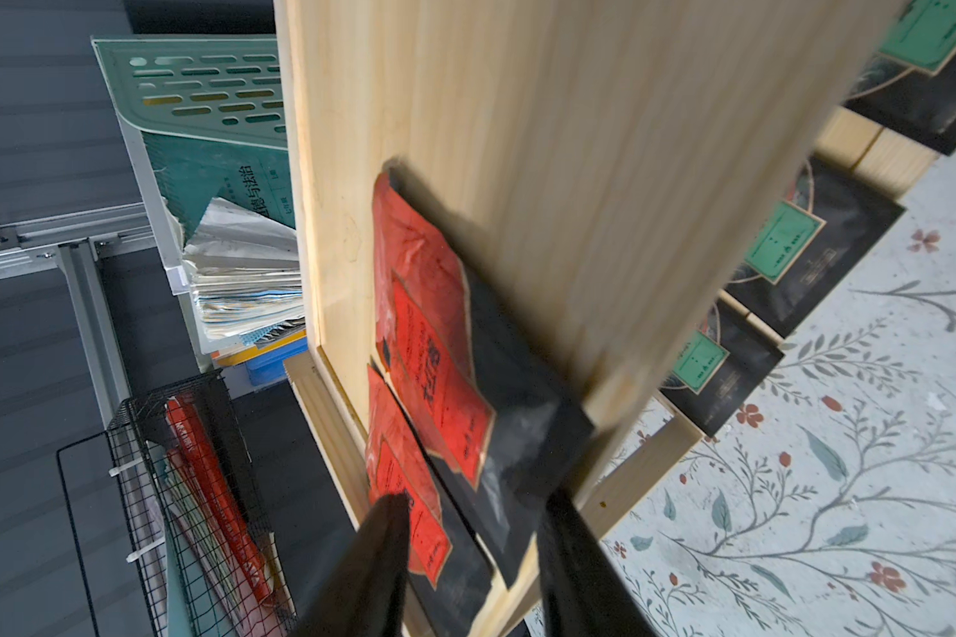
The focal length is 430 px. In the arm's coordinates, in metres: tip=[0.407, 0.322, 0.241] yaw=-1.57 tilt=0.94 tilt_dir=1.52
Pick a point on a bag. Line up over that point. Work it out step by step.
Bag: pixel (832, 218)
Going straight down, the gripper lands at: (507, 498)
Gap right in the picture ≈ -0.005 m (measured parallel to the ground, though from here the point appears right of the landing spot)
Gap up in the picture ≈ 0.026 m
Picture right, in the arm's axes = (cos(yaw), sin(yaw)) = (cos(-1.57), sin(-1.57)) = (0.001, -1.000)
Picture up, in the arm's axes = (-sin(yaw), cos(yaw)) = (1.000, 0.001)
Move = gap right × picture right + gap up × picture up = -0.005 × (0.001, -1.000) + 0.026 × (1.000, 0.001) = (0.026, 0.005) m
Target = tip + move = (0.407, 0.322) + (0.026, 0.005) = (0.433, 0.327) m
Distance to move = √(0.026² + 0.005²) = 0.026 m
Lined up before moving (within 0.02 m)? 0.026 ≥ 0.02, so no
